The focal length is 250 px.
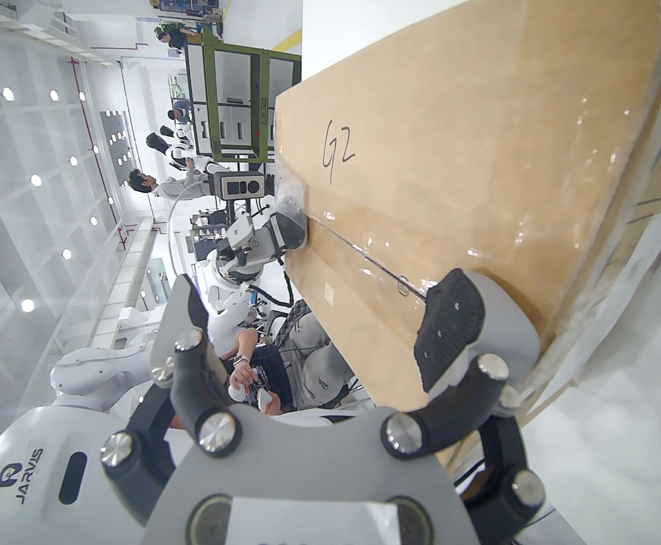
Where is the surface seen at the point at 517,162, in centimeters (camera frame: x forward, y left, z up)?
(7.0, -5.9, 3.1)

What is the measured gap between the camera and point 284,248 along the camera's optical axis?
31.5 centimetres

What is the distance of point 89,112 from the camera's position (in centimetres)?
506.1

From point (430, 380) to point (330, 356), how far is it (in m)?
0.909

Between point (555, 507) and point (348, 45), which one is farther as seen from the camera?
point (348, 45)

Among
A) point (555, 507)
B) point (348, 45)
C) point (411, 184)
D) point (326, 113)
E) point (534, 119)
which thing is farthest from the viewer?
point (348, 45)

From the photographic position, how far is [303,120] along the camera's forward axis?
0.681ft

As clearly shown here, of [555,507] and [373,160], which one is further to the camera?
[555,507]

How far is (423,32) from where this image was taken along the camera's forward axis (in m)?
0.091

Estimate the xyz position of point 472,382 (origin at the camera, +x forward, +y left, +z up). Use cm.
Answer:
(6.1, -3.9, -3.0)

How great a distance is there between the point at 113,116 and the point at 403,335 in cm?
749.8

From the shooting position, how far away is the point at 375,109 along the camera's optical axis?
0.412ft

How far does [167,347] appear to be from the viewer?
0.083m

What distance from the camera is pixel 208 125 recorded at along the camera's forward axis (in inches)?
59.93

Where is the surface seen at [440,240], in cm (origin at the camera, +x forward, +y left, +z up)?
(10.3, -5.1, 1.1)

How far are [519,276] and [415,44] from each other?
0.099 metres

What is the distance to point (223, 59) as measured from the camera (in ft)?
4.545

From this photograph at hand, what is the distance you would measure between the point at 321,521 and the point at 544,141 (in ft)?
0.348

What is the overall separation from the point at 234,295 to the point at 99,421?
0.309 meters

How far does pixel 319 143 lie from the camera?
0.190m

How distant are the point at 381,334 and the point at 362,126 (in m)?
0.129

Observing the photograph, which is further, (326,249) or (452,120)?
(326,249)

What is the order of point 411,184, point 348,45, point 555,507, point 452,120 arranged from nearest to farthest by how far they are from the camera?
point 452,120, point 411,184, point 555,507, point 348,45
